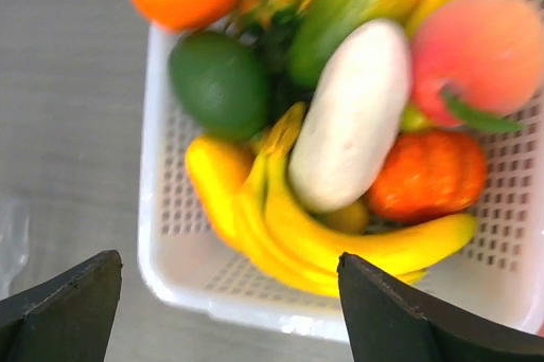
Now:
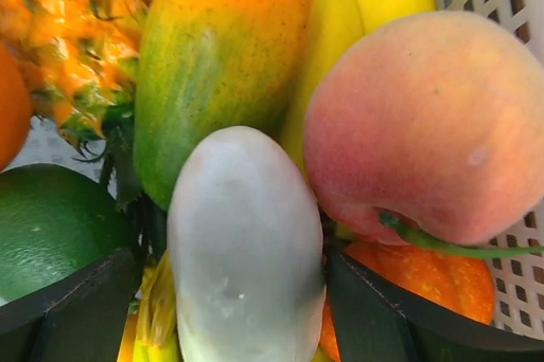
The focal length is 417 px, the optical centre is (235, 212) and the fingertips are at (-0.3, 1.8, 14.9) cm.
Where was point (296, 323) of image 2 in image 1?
[375, 140]
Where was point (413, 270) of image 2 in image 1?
[442, 147]
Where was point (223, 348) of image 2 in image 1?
[329, 141]
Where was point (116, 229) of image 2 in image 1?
[261, 86]
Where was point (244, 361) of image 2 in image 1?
[338, 153]
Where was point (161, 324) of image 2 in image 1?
[286, 140]
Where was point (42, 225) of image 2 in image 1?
[231, 64]
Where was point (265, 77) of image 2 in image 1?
[399, 4]
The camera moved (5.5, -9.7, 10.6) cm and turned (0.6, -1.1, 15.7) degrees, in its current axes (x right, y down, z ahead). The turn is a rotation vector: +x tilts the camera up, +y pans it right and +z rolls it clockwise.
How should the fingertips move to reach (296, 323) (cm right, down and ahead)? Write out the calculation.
Match in image 1: (375, 140)
Lens distortion: small
Without the rotation = (375, 140) rotated by (-0.6, 1.1, -15.7) degrees = (359, 108)
Shift in y = 108 - 323 = -215 px
Pixels from centre = 108 - 212 = -104 px
Depth = (focal length * move down - pixels from centre * move ahead) / shift = (417 * (-9.7) - (-104) * 10.6) / (-215) = (-4044.9 - (-1102.4)) / (-215) = -2942.5 / (-215) = 13.7 cm
Right of the camera = (x - centre x) * depth / focal length = (296 - 235) * 13.7 / 417 = 2.0 cm
Down from the camera = (y - centre y) * depth / focal length = (323 - 212) * 13.7 / 417 = 3.6 cm
From the fingertips = (right, down, depth) - fingertips = (2.0, 3.6, 13.7) - (-0.3, 1.8, 14.9) = (2.3, 1.8, -1.2) cm
Would the fingertips close on that exact spot? maybe
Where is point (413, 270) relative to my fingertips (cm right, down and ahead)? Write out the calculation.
Match in image 1: (442, 147)
Lens distortion: small
Without the rotation = (442, 147) rotated by (-0.6, 1.1, -15.7) degrees = (426, 96)
Shift in y = 96 - 270 = -174 px
Pixels from centre = 96 - 212 = -116 px
Depth = (focal length * move down - pixels from centre * move ahead) / shift = (417 * (-9.7) - (-116) * 10.6) / (-174) = (-4044.9 - (-1229.6)) / (-174) = -2815.3 / (-174) = 16.2 cm
Right of the camera = (x - centre x) * depth / focal length = (413 - 235) * 16.2 / 417 = 6.9 cm
Down from the camera = (y - centre y) * depth / focal length = (270 - 212) * 16.2 / 417 = 2.3 cm
From the fingertips = (right, down, depth) - fingertips = (6.9, 2.3, 16.2) - (-0.3, 1.8, 14.9) = (7.2, 0.5, 1.3) cm
Would the fingertips close on that exact spot? no
